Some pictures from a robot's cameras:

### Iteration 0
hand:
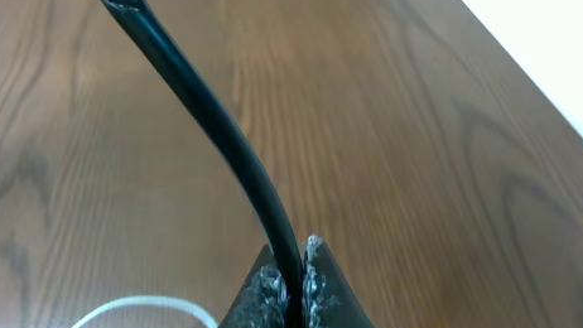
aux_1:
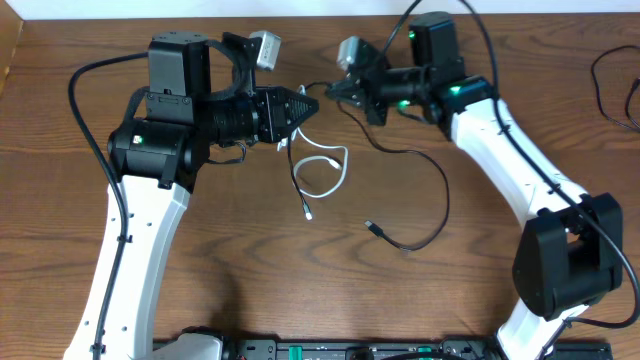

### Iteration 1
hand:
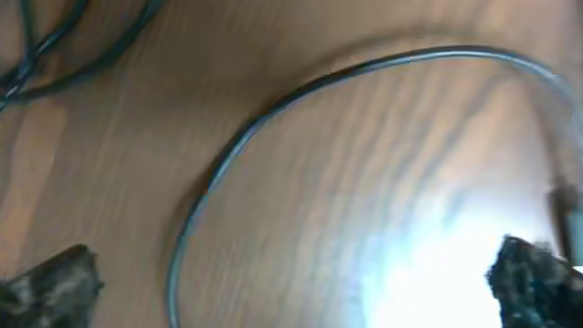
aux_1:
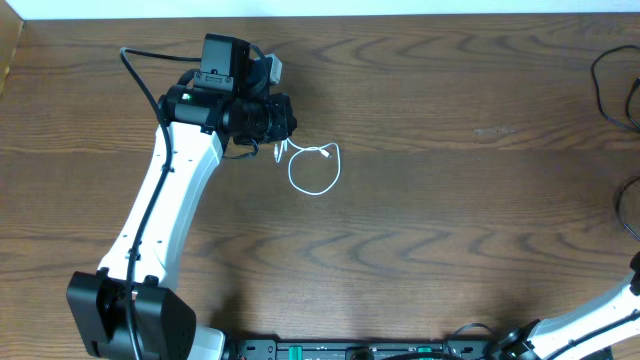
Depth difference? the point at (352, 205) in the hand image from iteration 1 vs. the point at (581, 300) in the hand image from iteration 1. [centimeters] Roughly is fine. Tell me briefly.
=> Approximately 12 cm.
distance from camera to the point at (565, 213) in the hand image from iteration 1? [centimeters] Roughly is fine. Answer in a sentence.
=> Its depth is about 19 cm.
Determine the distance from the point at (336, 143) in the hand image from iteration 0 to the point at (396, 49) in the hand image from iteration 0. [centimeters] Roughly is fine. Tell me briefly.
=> About 18 cm.
